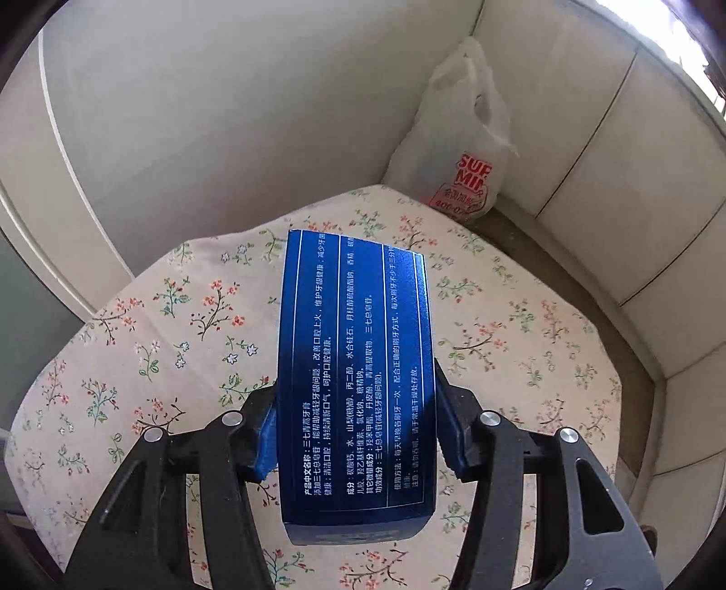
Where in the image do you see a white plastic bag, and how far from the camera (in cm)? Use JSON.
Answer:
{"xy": [458, 150], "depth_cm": 55.0}

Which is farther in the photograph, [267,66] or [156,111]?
[267,66]

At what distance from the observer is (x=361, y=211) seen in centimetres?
32.3

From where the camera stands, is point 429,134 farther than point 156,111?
Yes

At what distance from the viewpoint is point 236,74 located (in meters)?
0.25

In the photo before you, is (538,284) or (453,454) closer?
(453,454)

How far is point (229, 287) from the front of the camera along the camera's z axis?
244 mm

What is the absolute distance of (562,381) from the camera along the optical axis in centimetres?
25.0

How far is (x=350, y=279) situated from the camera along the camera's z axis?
0.341 ft

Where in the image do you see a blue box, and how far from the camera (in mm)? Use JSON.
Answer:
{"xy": [356, 377], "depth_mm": 92}

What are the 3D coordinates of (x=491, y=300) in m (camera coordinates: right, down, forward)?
(0.141, 0.005, 0.288)

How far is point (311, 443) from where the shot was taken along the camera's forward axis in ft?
0.26

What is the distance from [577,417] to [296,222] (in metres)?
0.39

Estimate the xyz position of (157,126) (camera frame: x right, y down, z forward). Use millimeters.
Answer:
(-253, -208, 226)

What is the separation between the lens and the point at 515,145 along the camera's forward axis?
604 mm

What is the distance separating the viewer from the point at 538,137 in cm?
53.9

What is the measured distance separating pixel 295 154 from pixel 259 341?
1.228 ft

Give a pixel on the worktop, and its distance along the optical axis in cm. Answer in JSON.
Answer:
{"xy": [136, 363], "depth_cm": 18.6}

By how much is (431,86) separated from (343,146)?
268 mm

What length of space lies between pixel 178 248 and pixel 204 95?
0.667 feet
